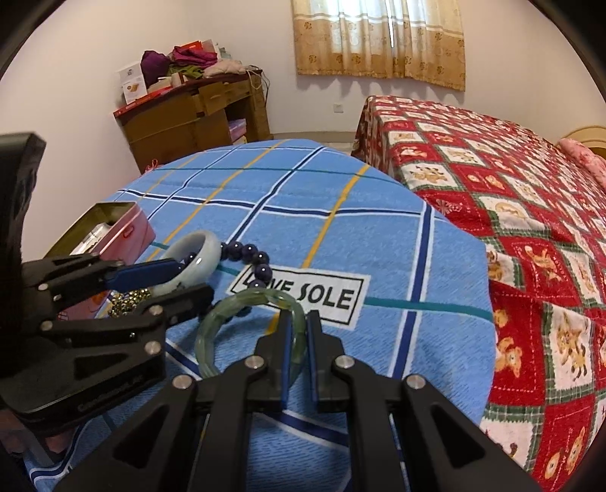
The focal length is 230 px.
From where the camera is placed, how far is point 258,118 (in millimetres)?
1716

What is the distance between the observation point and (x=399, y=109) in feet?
2.10

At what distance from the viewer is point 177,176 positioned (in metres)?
0.33

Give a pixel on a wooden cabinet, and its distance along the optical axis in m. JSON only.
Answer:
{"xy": [189, 114], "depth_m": 0.926}

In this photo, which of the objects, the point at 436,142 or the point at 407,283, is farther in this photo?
the point at 436,142

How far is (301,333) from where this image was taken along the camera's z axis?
0.374 ft

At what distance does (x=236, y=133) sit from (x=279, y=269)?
5.241 feet

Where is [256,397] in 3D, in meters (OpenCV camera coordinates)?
(-0.013, 0.046, 0.065)

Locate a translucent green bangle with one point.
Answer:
[241, 303]

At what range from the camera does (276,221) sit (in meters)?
0.21

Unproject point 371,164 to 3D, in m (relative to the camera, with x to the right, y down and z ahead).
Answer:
(0.313, -0.387, 0.868)

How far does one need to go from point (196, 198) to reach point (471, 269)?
11.63 inches

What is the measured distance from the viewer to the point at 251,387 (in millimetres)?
69

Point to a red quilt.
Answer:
(511, 197)

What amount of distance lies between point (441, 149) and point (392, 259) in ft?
1.15

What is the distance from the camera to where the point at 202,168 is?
333 mm

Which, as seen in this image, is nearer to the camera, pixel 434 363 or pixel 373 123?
pixel 434 363

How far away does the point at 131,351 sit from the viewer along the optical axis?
0.07 m

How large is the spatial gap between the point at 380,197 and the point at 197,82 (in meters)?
1.20

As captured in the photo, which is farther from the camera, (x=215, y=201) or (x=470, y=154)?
(x=470, y=154)
